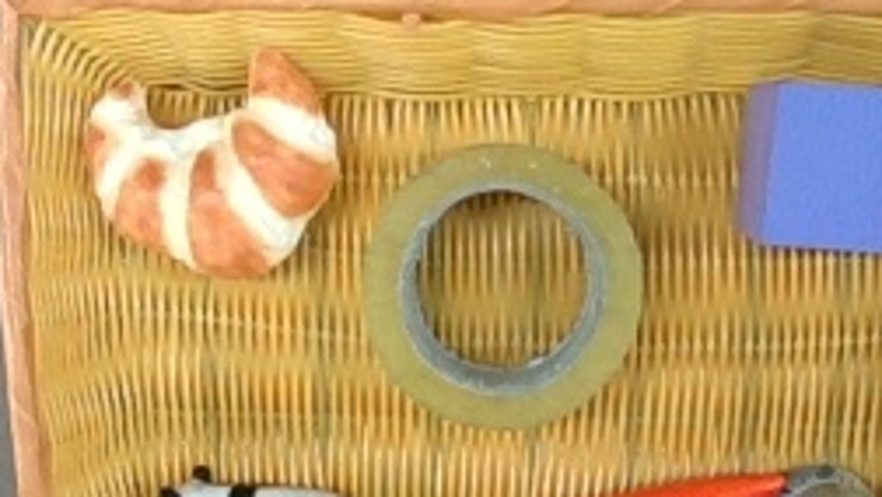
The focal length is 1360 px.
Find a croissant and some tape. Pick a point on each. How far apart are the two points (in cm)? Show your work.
Croissant: at (225, 194), depth ≈ 53.1 cm
Tape: at (481, 393), depth ≈ 55.6 cm
Difference across the image ≈ 12.7 cm
Depth difference = 55.6 - 53.1 = 2.5 cm
Straight-line distance = sqrt(difference across the image^2 + depth difference^2) = sqrt(12.7^2 + 2.5^2) = 12.9 cm
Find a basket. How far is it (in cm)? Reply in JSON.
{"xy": [775, 358], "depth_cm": 58.1}
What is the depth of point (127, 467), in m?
0.591
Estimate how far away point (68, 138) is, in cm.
54.8
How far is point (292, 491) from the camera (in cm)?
58.2
